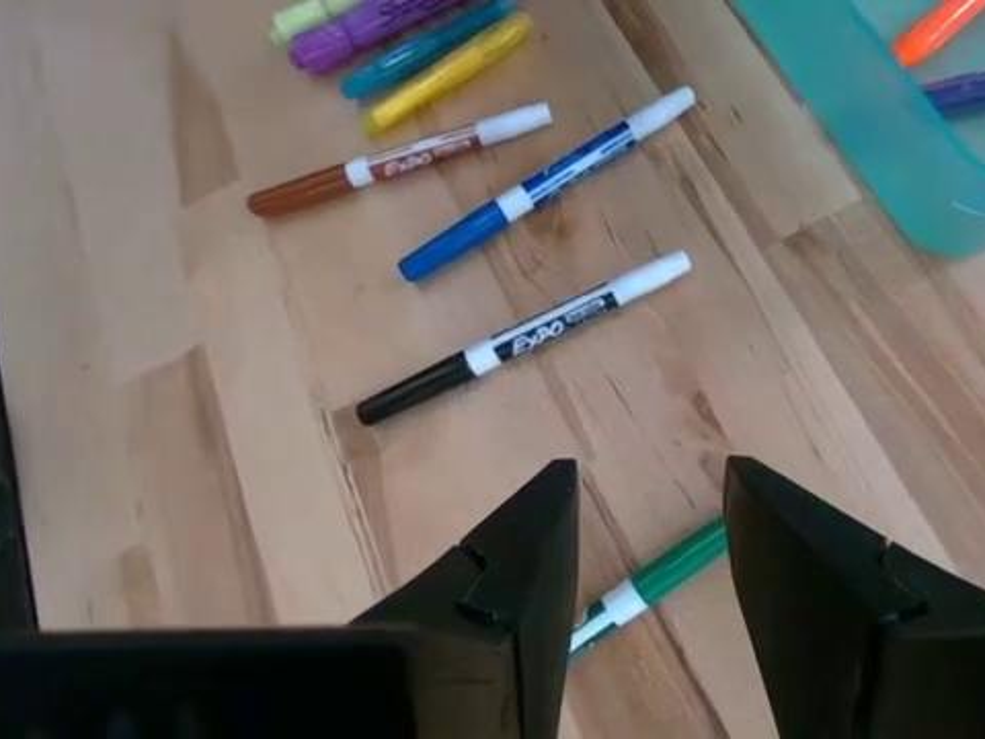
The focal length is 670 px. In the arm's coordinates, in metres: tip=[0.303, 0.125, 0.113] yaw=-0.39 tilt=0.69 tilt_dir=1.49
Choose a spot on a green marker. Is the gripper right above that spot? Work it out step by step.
Green marker: at (657, 579)
Going straight down, the gripper lands at: (713, 528)
Gap right in the image ≈ -0.018 m
Gap up in the image ≈ -0.016 m
Image right, in the arm's axes = (cos(yaw), sin(yaw)) = (cos(-0.39), sin(-0.39)) = (0.925, -0.380)
Image up, in the arm's axes = (-sin(yaw), cos(yaw)) = (0.380, 0.925)
Move = gap right × image right + gap up × image up = -0.018 × (0.925, -0.380) + (-0.016) × (0.380, 0.925) = (-0.023, -0.008) m
Goal = tip + move = (0.303, 0.125) + (-0.023, -0.008) = (0.280, 0.117) m
Length of the move = √((-0.023)² + (-0.008)²) = 0.024 m
Lined up (within 0.02 m)? 0.024 ≥ 0.02, so no
